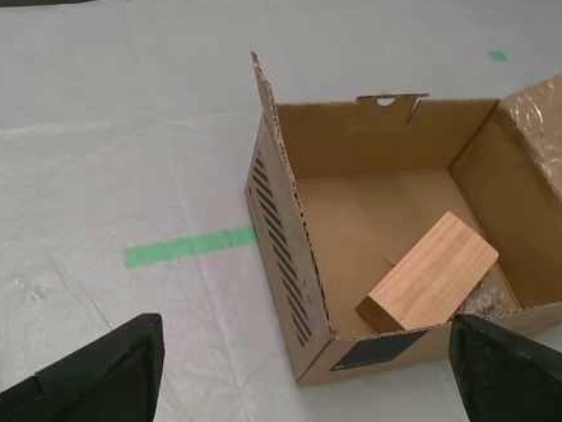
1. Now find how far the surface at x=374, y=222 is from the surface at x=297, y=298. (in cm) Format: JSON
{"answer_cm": 16.5}
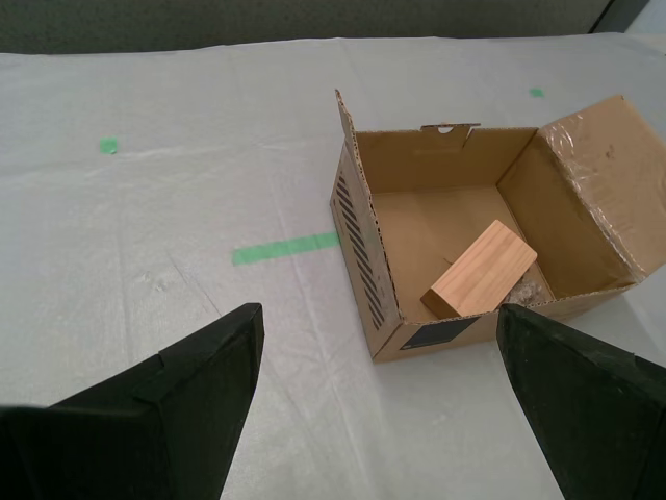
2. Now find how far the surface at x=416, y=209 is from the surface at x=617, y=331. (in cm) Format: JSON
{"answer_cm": 26.5}
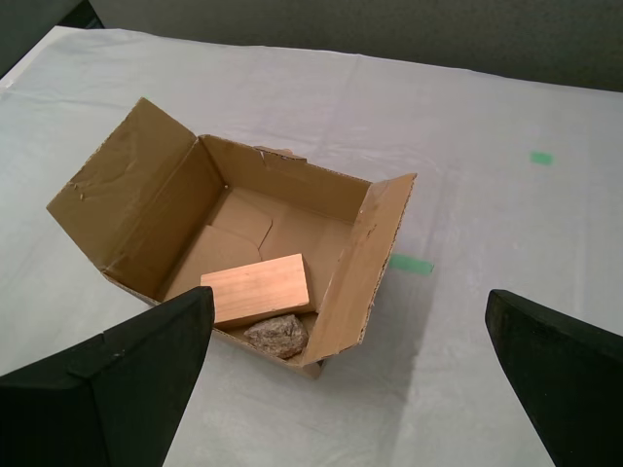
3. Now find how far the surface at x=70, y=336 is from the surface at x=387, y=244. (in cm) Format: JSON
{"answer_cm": 41.6}
